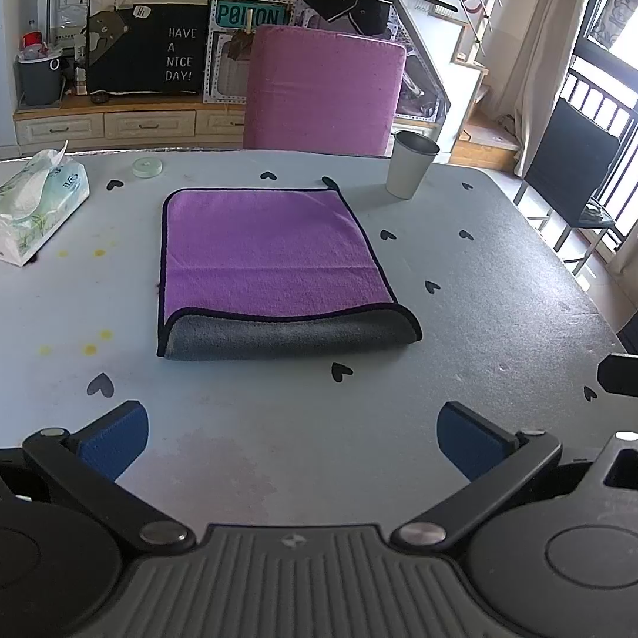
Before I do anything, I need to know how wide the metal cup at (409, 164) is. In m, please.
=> 0.066 meters.
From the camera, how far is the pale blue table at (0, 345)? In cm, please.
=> 40.9 centimeters.
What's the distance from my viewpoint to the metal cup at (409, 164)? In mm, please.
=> 697 millimeters.
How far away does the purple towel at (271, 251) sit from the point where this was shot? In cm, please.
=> 58.4 centimeters.
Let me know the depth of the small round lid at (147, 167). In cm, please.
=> 66.8 centimeters.
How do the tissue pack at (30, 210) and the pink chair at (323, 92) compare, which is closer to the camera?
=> The tissue pack.
